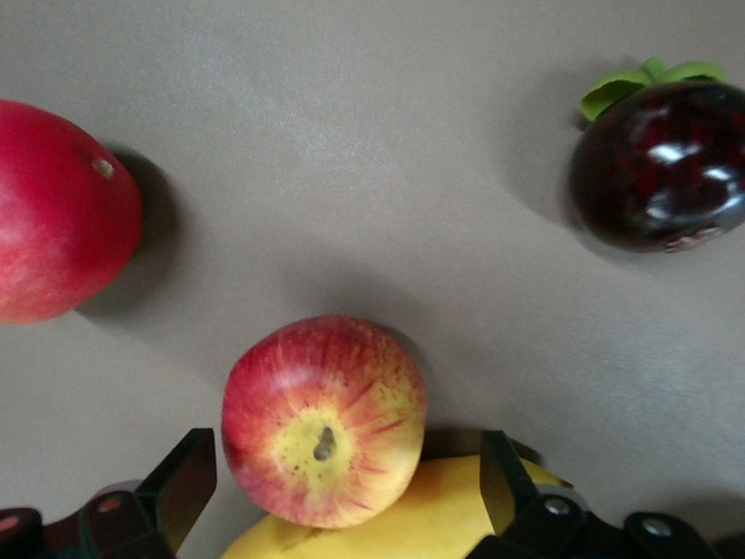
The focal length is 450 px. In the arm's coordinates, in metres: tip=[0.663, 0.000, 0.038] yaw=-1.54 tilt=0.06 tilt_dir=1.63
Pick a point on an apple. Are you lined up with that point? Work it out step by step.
Apple: at (323, 420)
Where the gripper would land: (347, 455)
Error right in the picture: about -0.004 m
Error up in the picture: about 0.021 m
Picture right, in the arm's axes = (cos(yaw), sin(yaw)) = (cos(-1.54), sin(-1.54)) = (0.031, -1.000)
Picture up, in the arm's axes = (-sin(yaw), cos(yaw)) = (1.000, 0.031)
Move = error right * picture right + error up * picture up = -0.004 * (0.031, -1.000) + 0.021 * (1.000, 0.031) = (0.021, 0.005) m
New position = tip + move = (0.663, 0.000) + (0.021, 0.005) = (0.684, 0.005) m
Distance to move = sqrt(0.021^2 + 0.005^2) = 0.022 m
Lined up (within 0.02 m)? 0.022 >= 0.02, so no
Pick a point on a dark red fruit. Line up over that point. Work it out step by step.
Dark red fruit: at (661, 163)
Where the gripper would land: (347, 455)
Error right in the picture: about 0.102 m
Error up in the picture: about 0.100 m
Picture right, in the arm's axes = (cos(yaw), sin(yaw)) = (cos(-1.54), sin(-1.54)) = (0.031, -1.000)
Picture up, in the arm's axes = (-sin(yaw), cos(yaw)) = (1.000, 0.031)
Move = error right * picture right + error up * picture up = 0.102 * (0.031, -1.000) + 0.100 * (1.000, 0.031) = (0.103, -0.099) m
New position = tip + move = (0.663, 0.000) + (0.103, -0.099) = (0.766, -0.099) m
Distance to move = sqrt(0.103^2 + (-0.099)^2) = 0.143 m
Lined up to begin with (within 0.02 m)? 0.143 >= 0.02, so no
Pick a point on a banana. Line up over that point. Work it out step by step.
Banana: at (419, 524)
Where the gripper would land: (347, 455)
Error right in the picture: about 0.026 m
Error up in the picture: about -0.031 m
Picture right, in the arm's axes = (cos(yaw), sin(yaw)) = (cos(-1.54), sin(-1.54)) = (0.031, -1.000)
Picture up, in the arm's axes = (-sin(yaw), cos(yaw)) = (1.000, 0.031)
Move = error right * picture right + error up * picture up = 0.026 * (0.031, -1.000) + (-0.031) * (1.000, 0.031) = (-0.030, -0.027) m
New position = tip + move = (0.663, 0.000) + (-0.030, -0.027) = (0.633, -0.027) m
Distance to move = sqrt((-0.030)^2 + (-0.027)^2) = 0.040 m
Lined up to begin with (within 0.02 m)? 0.040 >= 0.02, so no
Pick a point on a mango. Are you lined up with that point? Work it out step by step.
Mango: at (58, 210)
Where the gripper would land: (347, 455)
Error right in the picture: about -0.091 m
Error up in the picture: about 0.089 m
Picture right, in the arm's axes = (cos(yaw), sin(yaw)) = (cos(-1.54), sin(-1.54)) = (0.031, -1.000)
Picture up, in the arm's axes = (-sin(yaw), cos(yaw)) = (1.000, 0.031)
Move = error right * picture right + error up * picture up = -0.091 * (0.031, -1.000) + 0.089 * (1.000, 0.031) = (0.086, 0.094) m
New position = tip + move = (0.663, 0.000) + (0.086, 0.094) = (0.749, 0.094) m
Distance to move = sqrt(0.086^2 + 0.094^2) = 0.127 m
Lined up (within 0.02 m)? 0.127 >= 0.02, so no
